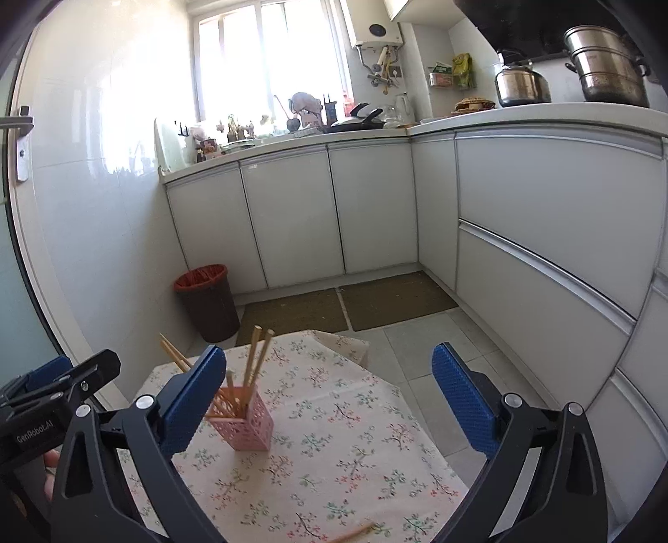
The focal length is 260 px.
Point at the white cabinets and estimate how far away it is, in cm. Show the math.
Pixel: (330, 213)
Opposite edges: (253, 225), (336, 210)
Apparent span = sqrt((336 - 253)^2 + (225 - 210)^2) = 84 px
Real span ≈ 39.7 cm
Depth = focal length * real span / apparent span = 260 * 39.7 / 84 = 122.9 cm
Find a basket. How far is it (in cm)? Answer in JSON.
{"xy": [246, 422], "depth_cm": 30.8}
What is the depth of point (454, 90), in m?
1.13
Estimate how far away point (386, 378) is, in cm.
77.7
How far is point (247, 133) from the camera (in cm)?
148.6
